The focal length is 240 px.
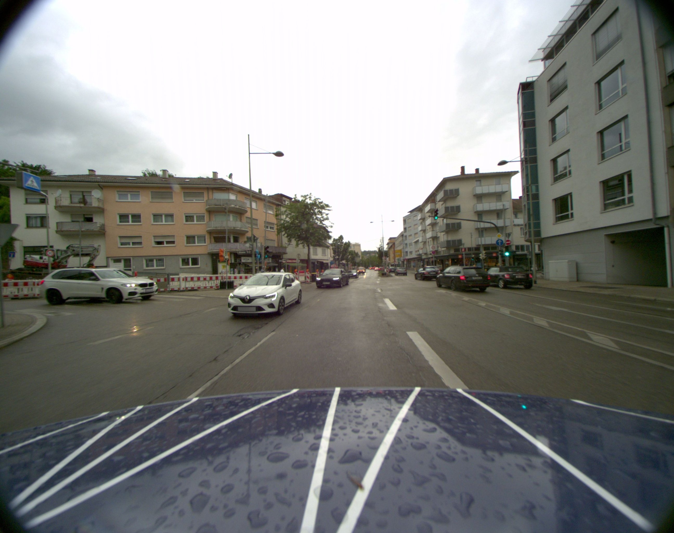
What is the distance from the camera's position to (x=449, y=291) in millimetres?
14015

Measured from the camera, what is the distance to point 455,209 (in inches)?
1536

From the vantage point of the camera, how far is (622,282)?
14317 millimetres

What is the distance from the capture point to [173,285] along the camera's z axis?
1912 centimetres

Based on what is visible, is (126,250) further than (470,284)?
Yes

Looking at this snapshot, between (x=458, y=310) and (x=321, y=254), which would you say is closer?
(x=458, y=310)

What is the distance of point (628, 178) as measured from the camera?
14886 mm

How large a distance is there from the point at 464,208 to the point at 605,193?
87.4ft

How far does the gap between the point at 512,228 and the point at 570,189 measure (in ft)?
84.6

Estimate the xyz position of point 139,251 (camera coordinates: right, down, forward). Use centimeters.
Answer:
(-2418, -213, 2879)

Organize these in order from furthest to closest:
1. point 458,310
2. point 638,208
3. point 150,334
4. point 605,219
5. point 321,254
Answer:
point 321,254, point 605,219, point 638,208, point 458,310, point 150,334

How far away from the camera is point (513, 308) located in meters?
8.52

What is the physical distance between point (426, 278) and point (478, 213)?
24.2 metres

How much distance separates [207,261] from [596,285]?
35.8 m

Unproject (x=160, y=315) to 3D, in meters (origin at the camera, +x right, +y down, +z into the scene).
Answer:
(-6.77, 1.75, 9.01)

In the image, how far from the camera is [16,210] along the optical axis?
26.7 m

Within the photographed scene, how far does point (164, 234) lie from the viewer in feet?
96.2

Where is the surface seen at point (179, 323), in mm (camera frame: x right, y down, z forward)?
(-5060, 1733, 7542)

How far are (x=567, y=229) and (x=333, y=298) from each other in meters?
17.6

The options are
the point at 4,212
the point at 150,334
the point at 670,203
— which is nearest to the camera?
the point at 150,334

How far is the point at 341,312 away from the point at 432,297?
17.7ft

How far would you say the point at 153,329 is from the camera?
685 centimetres

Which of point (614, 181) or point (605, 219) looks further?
point (614, 181)
